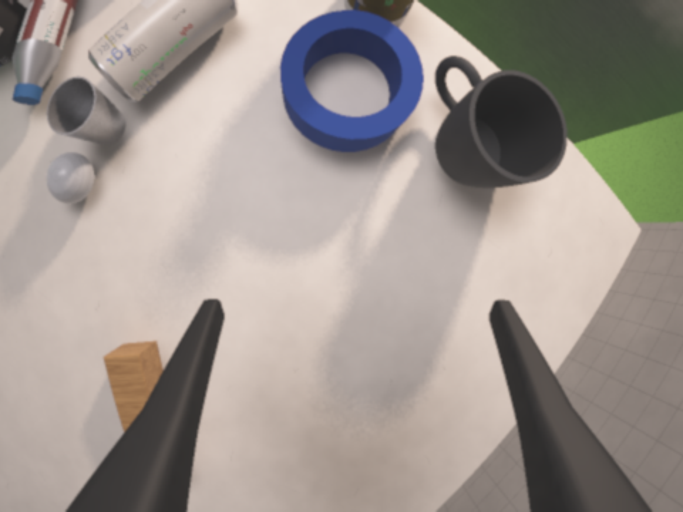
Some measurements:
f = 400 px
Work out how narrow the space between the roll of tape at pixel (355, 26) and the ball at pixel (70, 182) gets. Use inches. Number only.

7

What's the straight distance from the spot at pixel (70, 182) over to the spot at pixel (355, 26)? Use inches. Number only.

10

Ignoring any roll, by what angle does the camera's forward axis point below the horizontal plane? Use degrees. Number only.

83

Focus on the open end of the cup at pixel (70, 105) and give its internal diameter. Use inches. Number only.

2

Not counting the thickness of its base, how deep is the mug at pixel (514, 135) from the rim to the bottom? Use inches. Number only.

4

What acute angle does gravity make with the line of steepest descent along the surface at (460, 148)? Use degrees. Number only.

1

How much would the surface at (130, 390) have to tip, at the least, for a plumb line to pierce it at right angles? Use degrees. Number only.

0

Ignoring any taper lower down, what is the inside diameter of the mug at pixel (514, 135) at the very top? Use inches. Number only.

3

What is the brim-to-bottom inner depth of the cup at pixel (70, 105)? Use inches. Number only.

3

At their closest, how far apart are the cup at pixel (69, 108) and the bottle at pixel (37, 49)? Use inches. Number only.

2

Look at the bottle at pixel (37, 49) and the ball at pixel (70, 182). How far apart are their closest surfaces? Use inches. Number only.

3

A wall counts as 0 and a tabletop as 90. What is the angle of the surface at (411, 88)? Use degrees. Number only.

90

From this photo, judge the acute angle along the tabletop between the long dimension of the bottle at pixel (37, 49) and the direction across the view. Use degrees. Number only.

85

